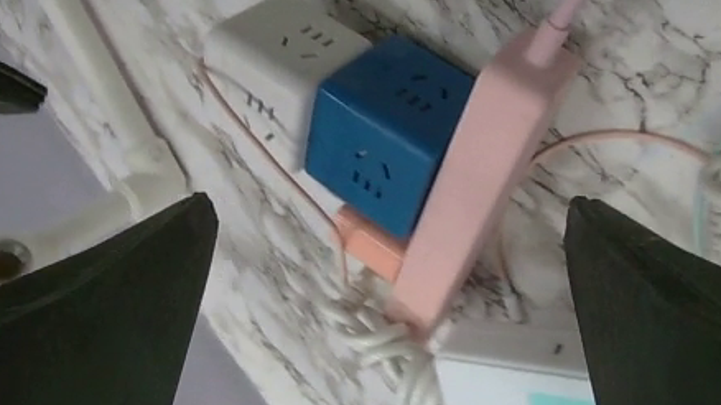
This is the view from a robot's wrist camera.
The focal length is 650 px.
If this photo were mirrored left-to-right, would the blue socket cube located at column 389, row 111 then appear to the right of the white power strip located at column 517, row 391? Yes
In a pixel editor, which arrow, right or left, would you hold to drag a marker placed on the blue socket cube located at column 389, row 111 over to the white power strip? Right
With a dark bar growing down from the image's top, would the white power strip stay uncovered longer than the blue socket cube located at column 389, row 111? Yes
